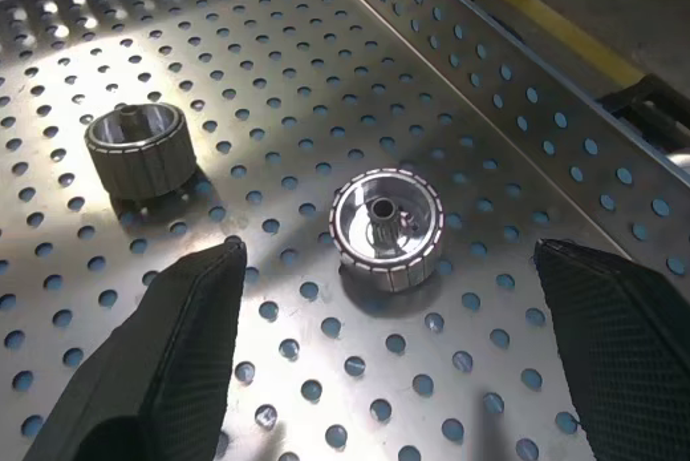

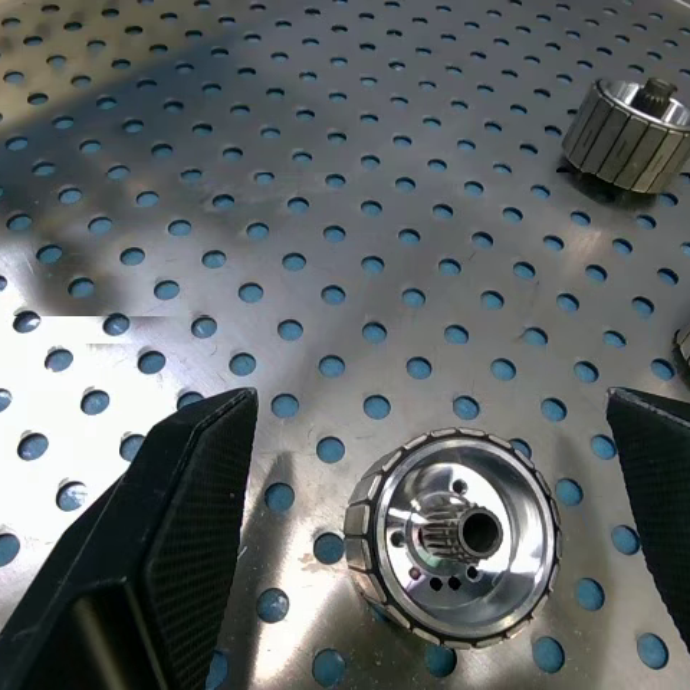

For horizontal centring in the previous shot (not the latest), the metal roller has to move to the right.
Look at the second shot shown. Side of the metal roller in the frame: right.
